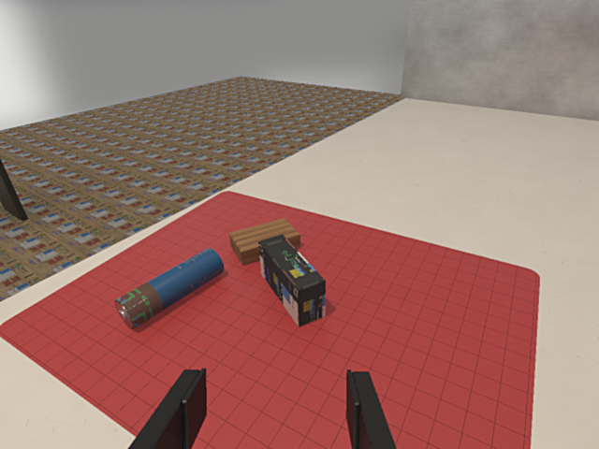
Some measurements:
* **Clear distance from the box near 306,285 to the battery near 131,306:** 2.6 centimetres
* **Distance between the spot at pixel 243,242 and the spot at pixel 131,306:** 9.1 centimetres
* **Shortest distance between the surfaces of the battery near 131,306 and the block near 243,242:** 1.6 centimetres
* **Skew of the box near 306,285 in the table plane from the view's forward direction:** 27°
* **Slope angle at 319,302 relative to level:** 90°
